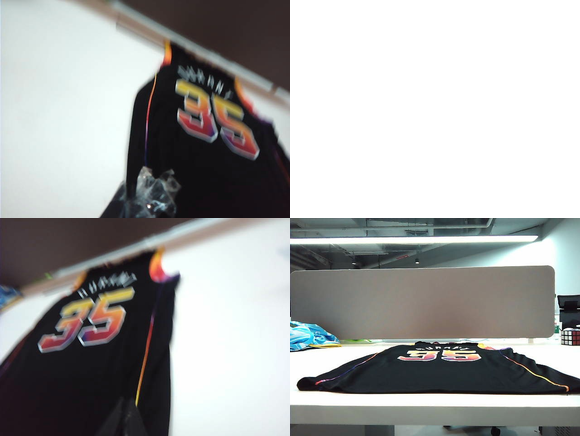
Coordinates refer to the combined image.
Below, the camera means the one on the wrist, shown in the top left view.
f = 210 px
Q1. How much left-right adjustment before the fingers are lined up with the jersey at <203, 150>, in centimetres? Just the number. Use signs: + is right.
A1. 11.0

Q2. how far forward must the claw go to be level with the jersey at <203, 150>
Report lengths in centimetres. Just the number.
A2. 23.5

